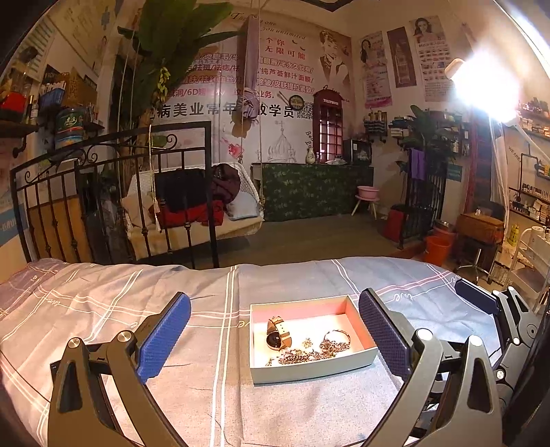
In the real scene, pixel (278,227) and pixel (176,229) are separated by 1.35 m, point to point.
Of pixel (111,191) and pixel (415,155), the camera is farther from pixel (111,191).
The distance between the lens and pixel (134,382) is 0.04 m.
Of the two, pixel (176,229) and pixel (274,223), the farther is pixel (274,223).
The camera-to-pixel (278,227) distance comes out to 2.53 m.
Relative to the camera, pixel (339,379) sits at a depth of 0.26 m.
